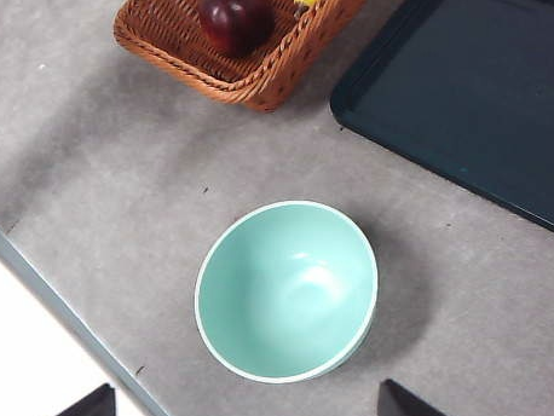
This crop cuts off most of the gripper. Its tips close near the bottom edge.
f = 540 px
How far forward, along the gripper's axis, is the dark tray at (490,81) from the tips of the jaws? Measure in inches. 12.3 in.
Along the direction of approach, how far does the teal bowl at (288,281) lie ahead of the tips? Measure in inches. 10.2 in.
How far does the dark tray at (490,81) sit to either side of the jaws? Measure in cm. 17.7 cm to the right.
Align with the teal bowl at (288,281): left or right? Right.
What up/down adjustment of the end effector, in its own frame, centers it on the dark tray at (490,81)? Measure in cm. 5.5 cm up.
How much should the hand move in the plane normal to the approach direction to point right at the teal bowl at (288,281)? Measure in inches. 1.2 in to the right, 3.1 in down.
